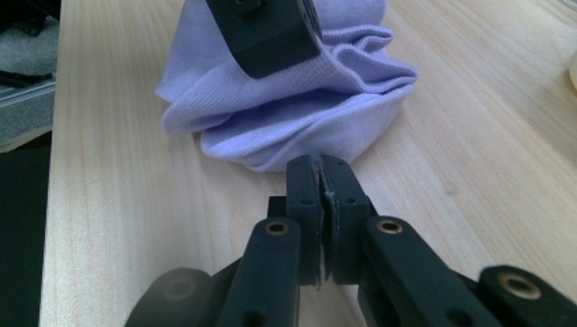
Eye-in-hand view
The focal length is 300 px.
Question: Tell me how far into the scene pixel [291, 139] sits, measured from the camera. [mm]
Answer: ~93mm.

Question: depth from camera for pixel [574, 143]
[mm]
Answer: ~119mm.

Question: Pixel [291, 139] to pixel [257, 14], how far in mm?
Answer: ~37mm.

